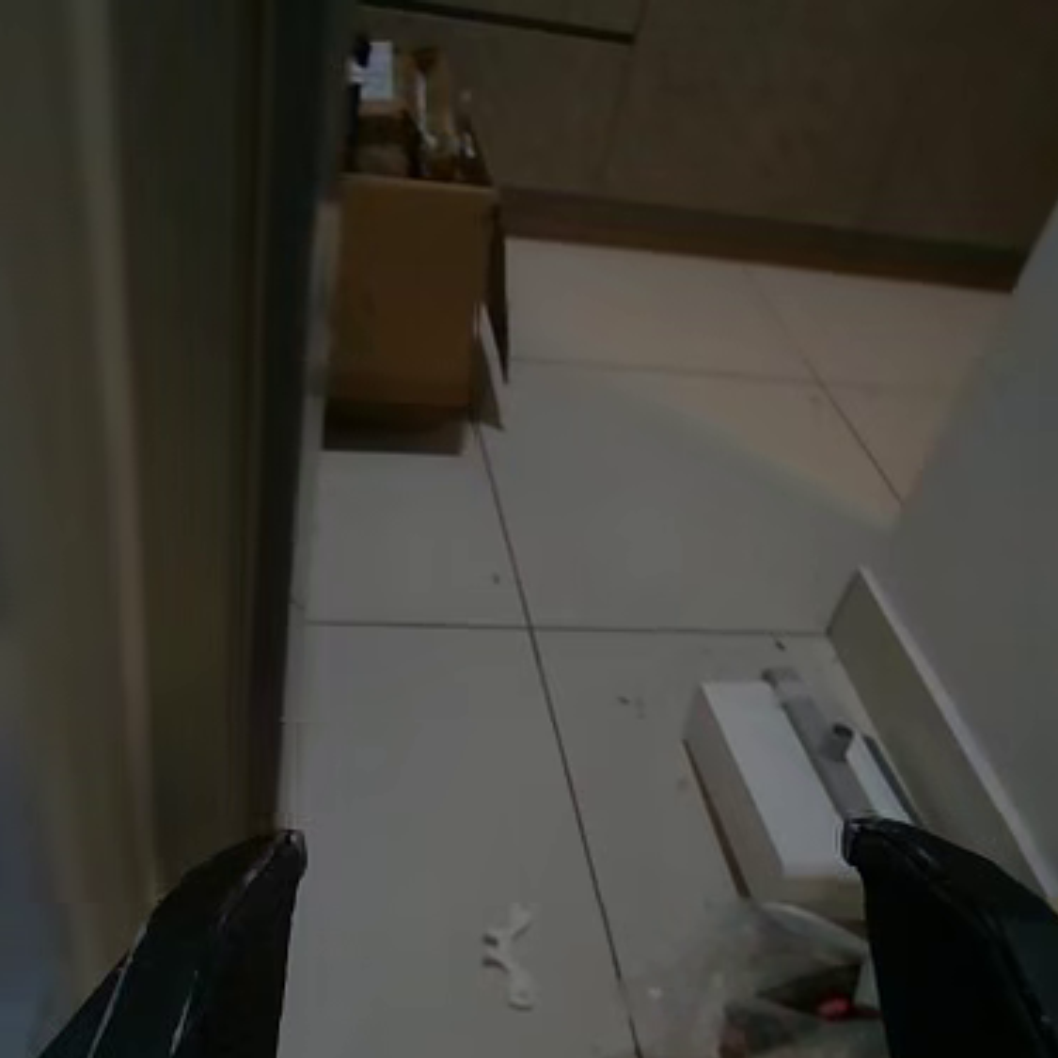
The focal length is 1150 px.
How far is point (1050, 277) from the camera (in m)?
1.048
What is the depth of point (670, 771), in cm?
120.0
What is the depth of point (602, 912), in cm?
105.9
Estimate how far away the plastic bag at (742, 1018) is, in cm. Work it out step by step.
Actual size ≈ 18.8 cm
Edge pixels: (638, 1036), (855, 1000)
Size in the image = √((855 - 638)² + (1036 - 1000)²) = 220 px
Depth = focal length × actual size / size in the image = 1150 × 18.8 / 220 = 98.3 cm
